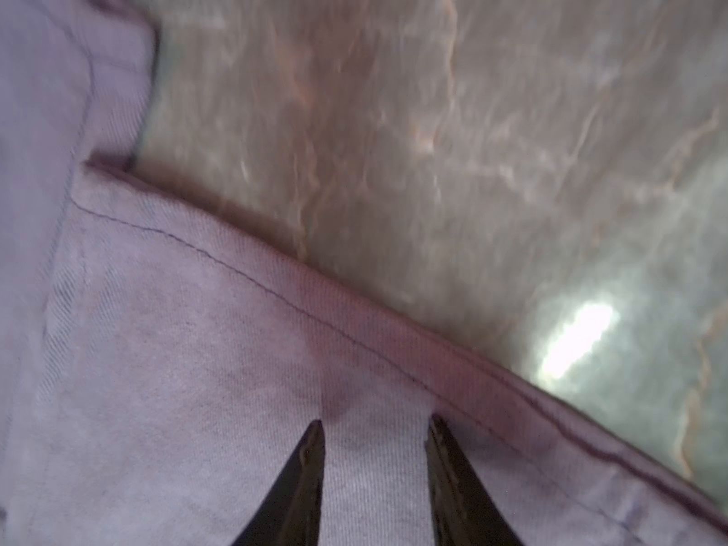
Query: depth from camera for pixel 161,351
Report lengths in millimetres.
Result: 115 millimetres
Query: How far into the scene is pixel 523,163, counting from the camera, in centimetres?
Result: 8.0 centimetres
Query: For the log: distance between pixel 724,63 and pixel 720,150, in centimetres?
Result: 1.8 centimetres
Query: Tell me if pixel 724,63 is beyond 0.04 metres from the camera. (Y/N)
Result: Y
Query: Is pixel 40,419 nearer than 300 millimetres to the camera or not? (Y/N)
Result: Y
